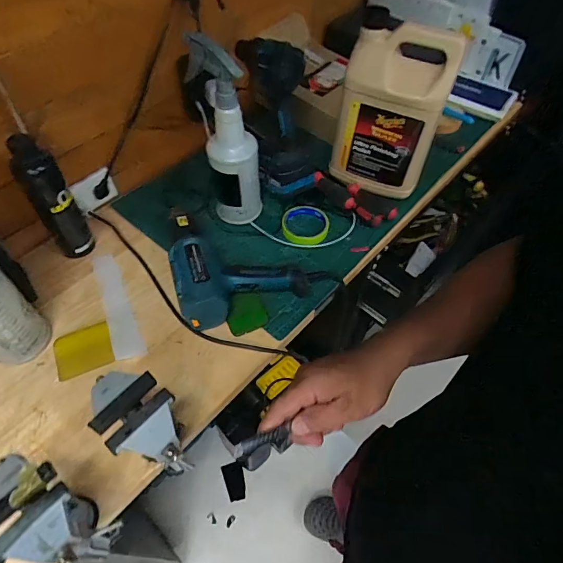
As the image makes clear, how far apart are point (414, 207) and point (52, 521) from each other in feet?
2.434

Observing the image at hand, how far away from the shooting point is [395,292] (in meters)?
0.861

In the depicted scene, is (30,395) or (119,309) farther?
(119,309)

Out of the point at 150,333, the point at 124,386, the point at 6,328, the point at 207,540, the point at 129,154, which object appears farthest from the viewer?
the point at 207,540

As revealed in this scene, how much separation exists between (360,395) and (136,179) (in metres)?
0.728

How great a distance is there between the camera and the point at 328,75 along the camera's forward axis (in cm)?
92.8

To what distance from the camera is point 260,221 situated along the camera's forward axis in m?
0.816

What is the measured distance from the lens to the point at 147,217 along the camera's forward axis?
2.533 ft

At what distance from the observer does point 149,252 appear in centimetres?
73.1

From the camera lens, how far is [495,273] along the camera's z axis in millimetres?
431

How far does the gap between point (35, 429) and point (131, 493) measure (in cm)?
16.6

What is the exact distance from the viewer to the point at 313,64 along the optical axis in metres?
0.951

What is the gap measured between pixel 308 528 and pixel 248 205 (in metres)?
0.957

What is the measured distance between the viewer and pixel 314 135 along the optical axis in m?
0.905

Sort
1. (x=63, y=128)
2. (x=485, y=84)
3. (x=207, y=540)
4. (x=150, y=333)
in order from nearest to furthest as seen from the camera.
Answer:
(x=150, y=333), (x=63, y=128), (x=485, y=84), (x=207, y=540)

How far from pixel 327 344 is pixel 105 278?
21.05 inches

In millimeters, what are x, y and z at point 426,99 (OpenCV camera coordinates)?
(229, -289, 660)

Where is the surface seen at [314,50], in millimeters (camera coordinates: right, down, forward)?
(74, -517, 927)

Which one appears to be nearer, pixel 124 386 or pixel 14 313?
pixel 124 386

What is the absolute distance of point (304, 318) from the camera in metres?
0.671

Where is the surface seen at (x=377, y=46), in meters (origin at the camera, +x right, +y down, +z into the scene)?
(0.153, -0.374, 0.662)

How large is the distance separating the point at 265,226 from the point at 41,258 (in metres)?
0.405

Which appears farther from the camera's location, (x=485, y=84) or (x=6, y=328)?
(x=485, y=84)
